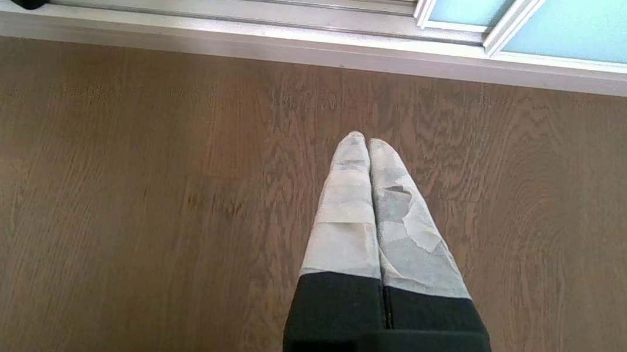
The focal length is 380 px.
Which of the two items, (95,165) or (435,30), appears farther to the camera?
(95,165)

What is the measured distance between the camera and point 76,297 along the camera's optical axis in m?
0.608

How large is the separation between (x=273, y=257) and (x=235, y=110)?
25.7 centimetres

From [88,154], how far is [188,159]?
0.555ft

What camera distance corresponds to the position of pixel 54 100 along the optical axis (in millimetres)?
660

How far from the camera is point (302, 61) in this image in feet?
2.155

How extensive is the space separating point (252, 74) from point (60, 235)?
411 millimetres

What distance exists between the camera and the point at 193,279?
1.995 ft

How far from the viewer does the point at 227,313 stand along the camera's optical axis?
0.599 meters

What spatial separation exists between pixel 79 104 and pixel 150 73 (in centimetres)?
13.0

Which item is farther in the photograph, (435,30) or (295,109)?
(295,109)

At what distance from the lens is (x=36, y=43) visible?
67.6cm

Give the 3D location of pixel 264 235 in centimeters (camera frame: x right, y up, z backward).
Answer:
(-7.9, -9.7, -61.7)

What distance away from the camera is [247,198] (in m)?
0.627

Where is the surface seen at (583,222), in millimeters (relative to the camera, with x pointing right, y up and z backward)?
(458, -80, -615)

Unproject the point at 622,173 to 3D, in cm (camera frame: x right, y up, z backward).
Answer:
(53.8, 0.3, -62.5)

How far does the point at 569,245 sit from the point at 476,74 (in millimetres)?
329

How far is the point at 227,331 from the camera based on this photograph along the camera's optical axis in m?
0.595

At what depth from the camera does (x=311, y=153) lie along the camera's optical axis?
636 millimetres

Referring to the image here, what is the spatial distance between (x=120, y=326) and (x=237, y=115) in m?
0.382
